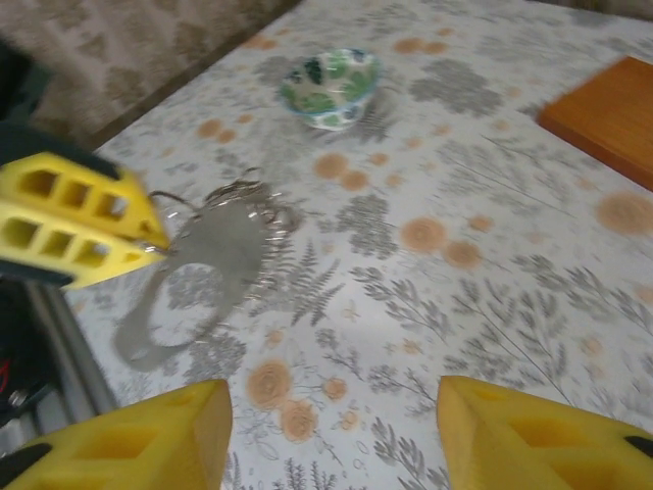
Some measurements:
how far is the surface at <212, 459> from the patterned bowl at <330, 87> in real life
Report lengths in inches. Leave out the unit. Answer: 19.9
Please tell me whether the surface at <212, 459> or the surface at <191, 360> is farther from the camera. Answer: surface at <191, 360>
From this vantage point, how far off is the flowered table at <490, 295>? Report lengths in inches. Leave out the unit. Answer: 13.1
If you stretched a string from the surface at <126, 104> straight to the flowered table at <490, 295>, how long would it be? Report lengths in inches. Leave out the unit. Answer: 26.5
